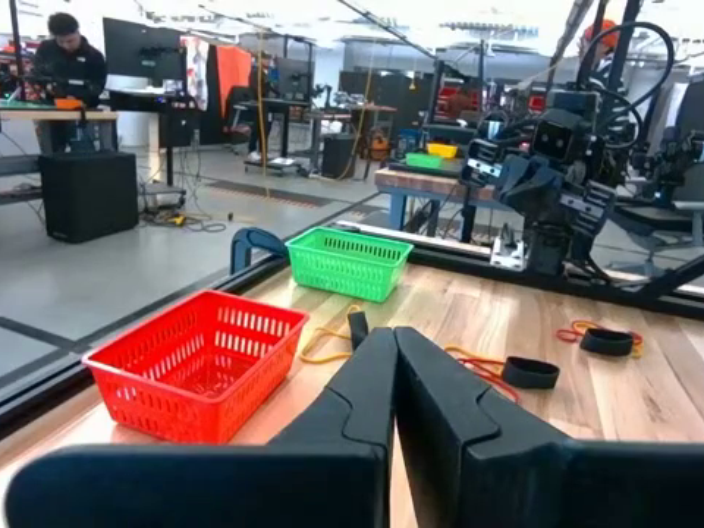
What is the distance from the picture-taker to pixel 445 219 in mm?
2979

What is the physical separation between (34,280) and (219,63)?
9.620ft

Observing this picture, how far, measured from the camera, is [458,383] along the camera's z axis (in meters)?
0.075

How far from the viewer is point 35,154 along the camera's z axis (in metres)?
3.390

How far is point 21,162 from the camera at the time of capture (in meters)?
3.191

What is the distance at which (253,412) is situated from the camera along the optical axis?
1.216ft

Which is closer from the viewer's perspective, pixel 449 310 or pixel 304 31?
pixel 449 310

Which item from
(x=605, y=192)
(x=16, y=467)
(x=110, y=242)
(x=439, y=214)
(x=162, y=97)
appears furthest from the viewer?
(x=162, y=97)

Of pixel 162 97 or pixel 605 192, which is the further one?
pixel 162 97

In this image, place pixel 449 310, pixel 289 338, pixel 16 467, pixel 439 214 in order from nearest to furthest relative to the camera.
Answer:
pixel 16 467 < pixel 289 338 < pixel 449 310 < pixel 439 214

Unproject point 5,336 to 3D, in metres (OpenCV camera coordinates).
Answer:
(-1.536, 0.322, 2.087)

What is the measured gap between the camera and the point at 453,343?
0.524 m

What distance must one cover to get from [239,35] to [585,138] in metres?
4.788

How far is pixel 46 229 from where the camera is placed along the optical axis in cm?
344.7

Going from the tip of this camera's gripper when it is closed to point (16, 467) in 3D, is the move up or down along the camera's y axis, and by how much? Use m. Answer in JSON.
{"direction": "down", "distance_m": 0.111}

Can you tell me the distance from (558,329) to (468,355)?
0.528ft

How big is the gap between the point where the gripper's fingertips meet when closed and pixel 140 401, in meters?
0.269

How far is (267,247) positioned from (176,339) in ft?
0.987

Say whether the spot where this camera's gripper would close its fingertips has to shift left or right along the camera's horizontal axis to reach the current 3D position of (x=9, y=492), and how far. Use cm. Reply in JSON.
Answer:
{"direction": "left", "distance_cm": 3.6}

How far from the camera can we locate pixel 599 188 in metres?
0.533

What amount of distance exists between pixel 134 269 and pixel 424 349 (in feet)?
10.423

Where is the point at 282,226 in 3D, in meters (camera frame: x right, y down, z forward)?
(-0.565, -0.303, 3.878)

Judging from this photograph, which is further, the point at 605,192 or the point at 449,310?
the point at 449,310

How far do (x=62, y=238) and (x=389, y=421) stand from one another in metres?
3.856

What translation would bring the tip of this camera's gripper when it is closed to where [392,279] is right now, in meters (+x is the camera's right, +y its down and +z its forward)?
(0.041, 0.000, 0.496)

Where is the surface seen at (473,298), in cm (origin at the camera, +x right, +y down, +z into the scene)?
(16.8, 4.8, 66.0)

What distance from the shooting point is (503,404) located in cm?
6.9
